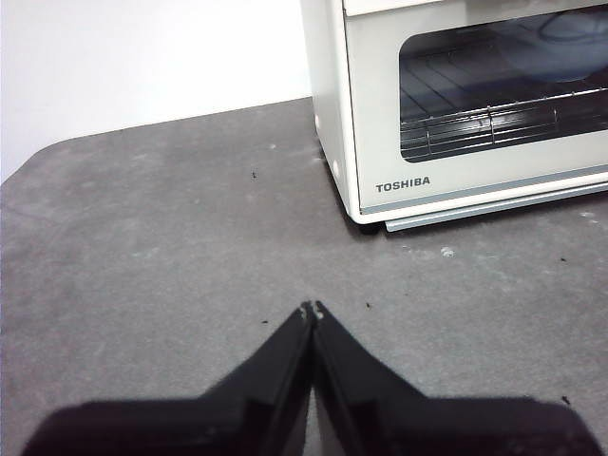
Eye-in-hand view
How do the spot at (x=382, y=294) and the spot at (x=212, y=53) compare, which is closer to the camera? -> The spot at (x=382, y=294).
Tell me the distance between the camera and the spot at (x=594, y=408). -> 216 mm.
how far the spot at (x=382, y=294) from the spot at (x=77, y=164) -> 494 mm.
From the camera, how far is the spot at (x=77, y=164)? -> 599 mm.
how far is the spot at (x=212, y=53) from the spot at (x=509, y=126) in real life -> 493 mm.
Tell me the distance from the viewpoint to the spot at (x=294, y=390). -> 92 mm.
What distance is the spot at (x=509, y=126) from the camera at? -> 311 mm.
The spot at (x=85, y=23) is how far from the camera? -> 610 mm.
